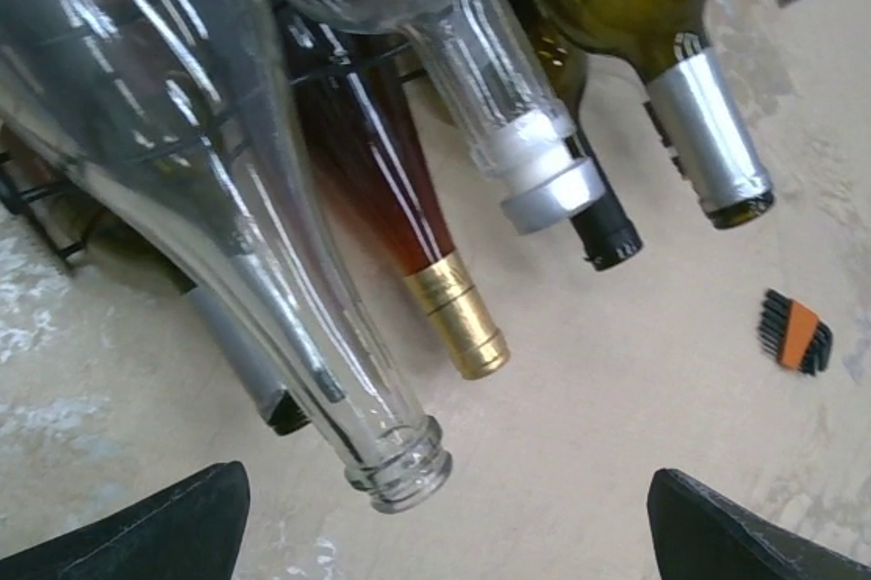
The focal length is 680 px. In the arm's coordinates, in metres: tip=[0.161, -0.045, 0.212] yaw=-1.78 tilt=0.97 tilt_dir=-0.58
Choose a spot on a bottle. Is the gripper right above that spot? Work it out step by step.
Bottle: pixel (635, 25)
Where the gripper would land: (366, 456)
Offset right in the image ~ 0.102 m
Offset up in the image ~ 0.156 m
Image right, in the arm's axes = (cos(yaw), sin(yaw)) = (cos(-1.78), sin(-1.78)) = (-0.208, -0.978)
Image up, in the arm's axes = (-sin(yaw), cos(yaw)) = (0.978, -0.208)
Move = offset right * image right + offset up * image up = 0.102 * (-0.208, -0.978) + 0.156 * (0.978, -0.208) = (0.131, -0.132) m
Target = tip + move = (0.161, -0.045) + (0.131, -0.132) = (0.292, -0.177) m
Length of the move = sqrt(0.131**2 + (-0.132)**2) = 0.186 m
Lined up (within 0.02 m)? 0.186 >= 0.02, so no
